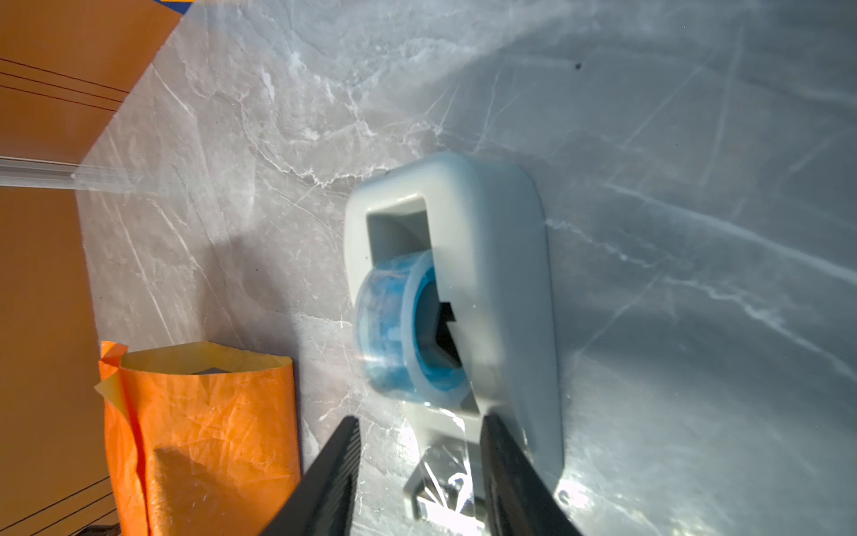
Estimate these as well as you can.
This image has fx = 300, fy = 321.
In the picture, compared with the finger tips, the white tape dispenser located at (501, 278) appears higher.
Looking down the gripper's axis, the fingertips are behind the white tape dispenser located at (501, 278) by 8 mm.
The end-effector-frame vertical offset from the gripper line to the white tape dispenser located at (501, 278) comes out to 48 mm up.
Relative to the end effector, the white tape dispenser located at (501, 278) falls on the right.
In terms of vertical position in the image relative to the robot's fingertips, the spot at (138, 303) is further up.
